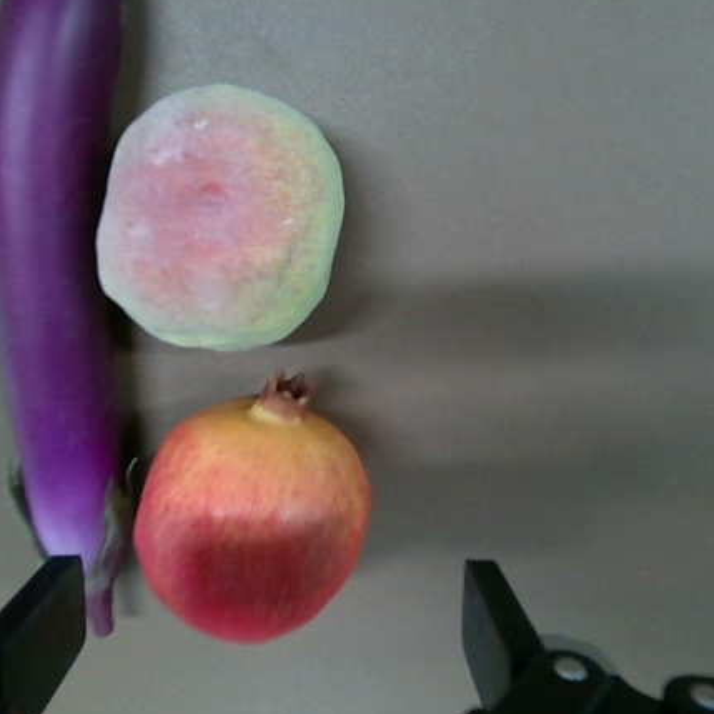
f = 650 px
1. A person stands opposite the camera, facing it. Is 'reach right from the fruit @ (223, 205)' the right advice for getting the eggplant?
Yes.
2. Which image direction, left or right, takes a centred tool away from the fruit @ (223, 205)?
Right.
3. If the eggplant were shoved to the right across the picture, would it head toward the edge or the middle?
The middle.
